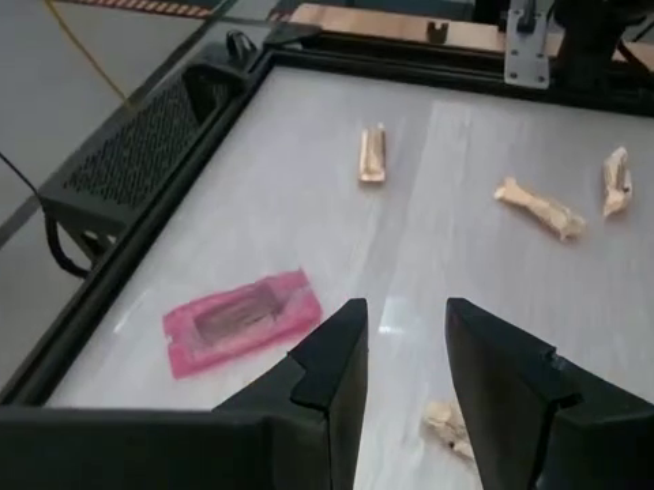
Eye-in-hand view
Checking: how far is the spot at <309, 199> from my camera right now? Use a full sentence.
Measured from the camera, the spot at <309, 199> is 41.3 cm away.
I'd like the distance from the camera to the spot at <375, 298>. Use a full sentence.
From the lens, the spot at <375, 298> is about 34.2 cm away.
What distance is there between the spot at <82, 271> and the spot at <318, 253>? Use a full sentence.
The segment joining the spot at <82, 271> and the spot at <318, 253> has a length of 116.6 cm.
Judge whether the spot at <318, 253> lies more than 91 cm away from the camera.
no
